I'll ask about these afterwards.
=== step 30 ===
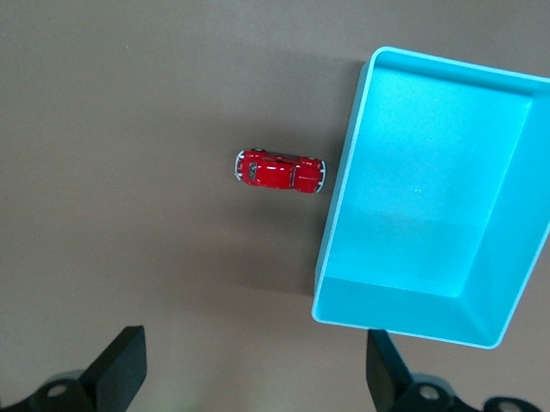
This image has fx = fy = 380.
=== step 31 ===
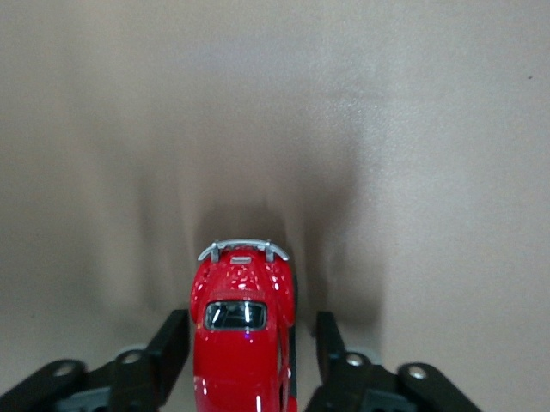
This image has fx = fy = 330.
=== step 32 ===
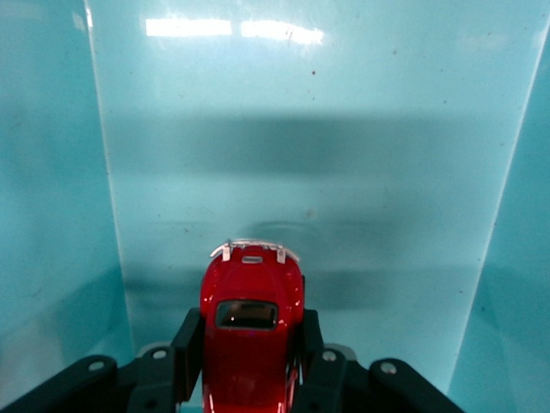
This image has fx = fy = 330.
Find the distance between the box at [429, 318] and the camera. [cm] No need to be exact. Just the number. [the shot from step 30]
50
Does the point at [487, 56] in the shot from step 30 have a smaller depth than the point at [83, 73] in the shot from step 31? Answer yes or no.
no
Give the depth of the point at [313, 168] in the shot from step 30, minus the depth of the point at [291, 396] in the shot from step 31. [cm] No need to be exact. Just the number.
32
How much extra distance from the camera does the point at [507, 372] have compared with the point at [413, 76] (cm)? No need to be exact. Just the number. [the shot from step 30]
14
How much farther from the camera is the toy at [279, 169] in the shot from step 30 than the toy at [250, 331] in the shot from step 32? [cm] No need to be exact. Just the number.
34
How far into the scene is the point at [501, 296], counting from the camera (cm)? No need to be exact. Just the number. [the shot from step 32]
19
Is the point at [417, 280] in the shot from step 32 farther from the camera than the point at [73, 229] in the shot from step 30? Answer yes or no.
no
